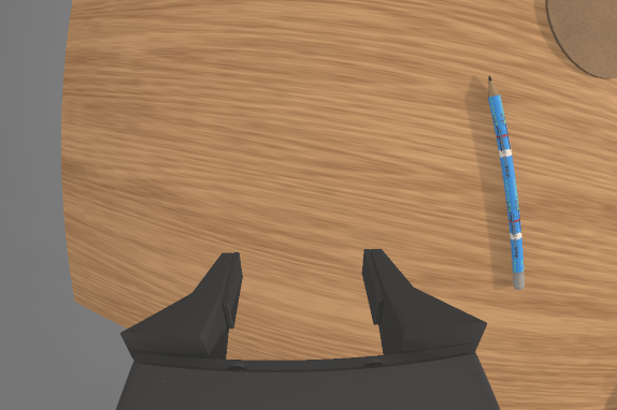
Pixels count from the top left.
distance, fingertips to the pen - 6 inches
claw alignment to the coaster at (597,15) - 7 inches right, 4 inches up
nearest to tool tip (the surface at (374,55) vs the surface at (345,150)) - the surface at (345,150)
